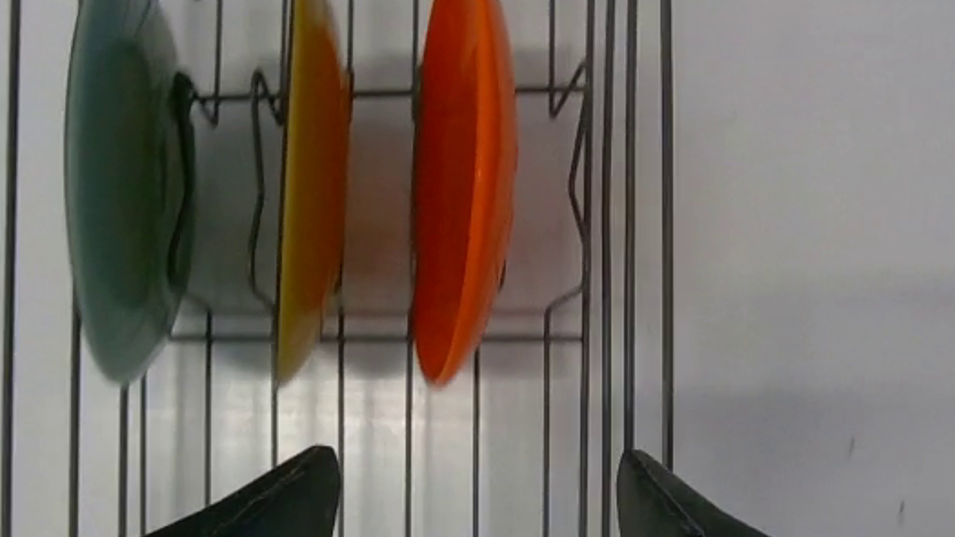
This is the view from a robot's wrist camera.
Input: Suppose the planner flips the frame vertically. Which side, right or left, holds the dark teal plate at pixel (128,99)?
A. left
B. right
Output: A.
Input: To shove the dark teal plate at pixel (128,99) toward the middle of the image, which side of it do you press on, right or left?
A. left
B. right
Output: A.
